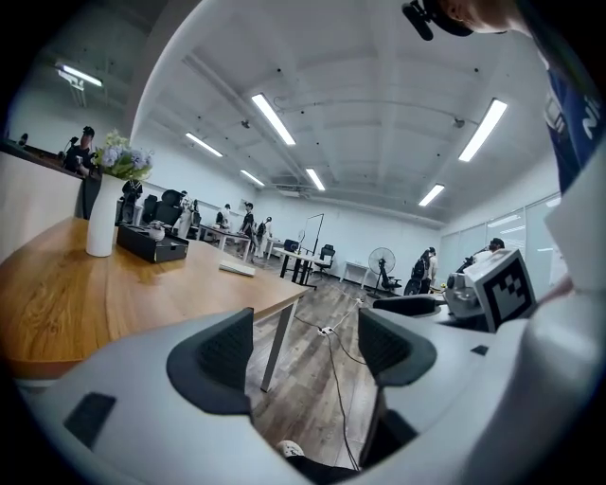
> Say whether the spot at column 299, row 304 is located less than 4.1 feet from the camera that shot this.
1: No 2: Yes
1
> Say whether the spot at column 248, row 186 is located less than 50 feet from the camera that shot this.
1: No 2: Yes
2
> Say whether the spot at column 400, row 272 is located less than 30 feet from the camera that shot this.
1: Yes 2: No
1
